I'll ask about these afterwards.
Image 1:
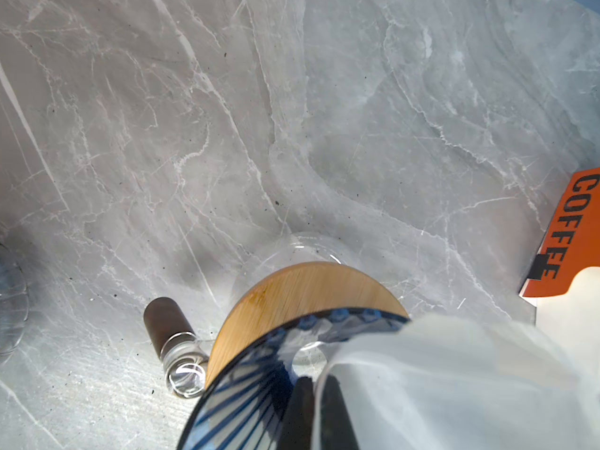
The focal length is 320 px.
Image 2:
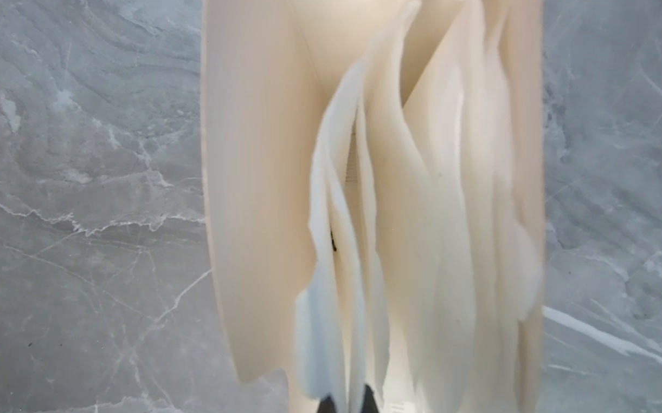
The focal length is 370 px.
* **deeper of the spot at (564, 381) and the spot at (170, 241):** The spot at (170, 241).
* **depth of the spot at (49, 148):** 20.7 cm.
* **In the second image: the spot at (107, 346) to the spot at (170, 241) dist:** 5.4 cm.
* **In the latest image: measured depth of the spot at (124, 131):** 20.3 cm.
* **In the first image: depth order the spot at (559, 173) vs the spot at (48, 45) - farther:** The spot at (559, 173).
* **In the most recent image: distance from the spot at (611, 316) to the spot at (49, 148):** 29.3 cm.
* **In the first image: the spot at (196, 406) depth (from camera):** 8.9 cm.
